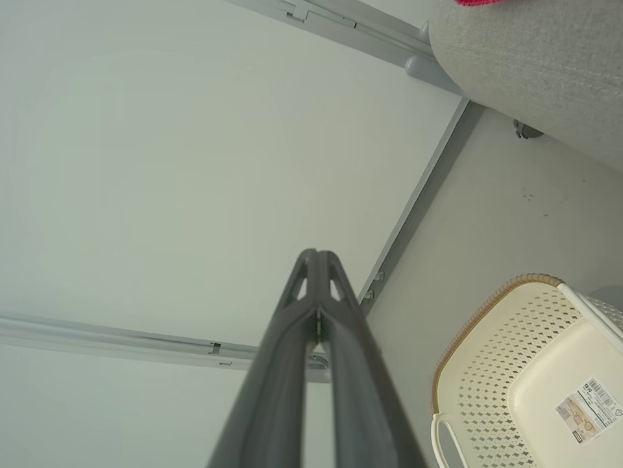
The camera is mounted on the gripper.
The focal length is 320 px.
Prompt: how far is it the spot at [260, 221] to the spot at [454, 332]
Measure in inches. Leave out the unit.
Response: 21.1

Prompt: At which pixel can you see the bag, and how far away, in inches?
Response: no bag in view

Prompt: Can you see the basket?
Response: yes

